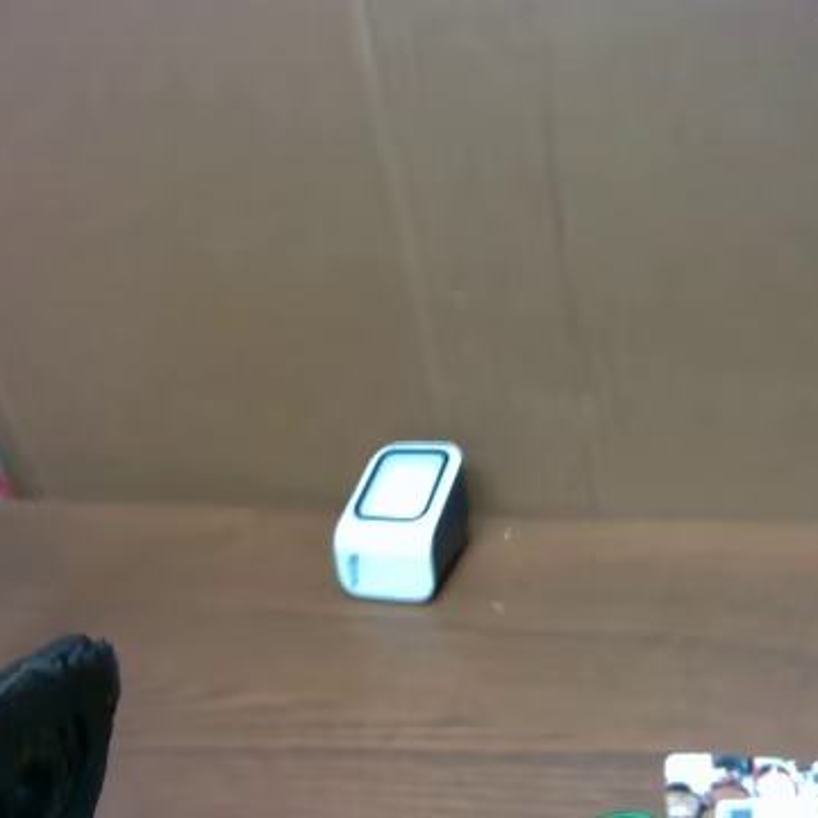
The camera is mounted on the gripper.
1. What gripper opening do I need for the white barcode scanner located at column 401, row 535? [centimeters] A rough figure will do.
About 11 centimeters.
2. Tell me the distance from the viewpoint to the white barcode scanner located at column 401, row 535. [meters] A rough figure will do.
About 0.60 meters.
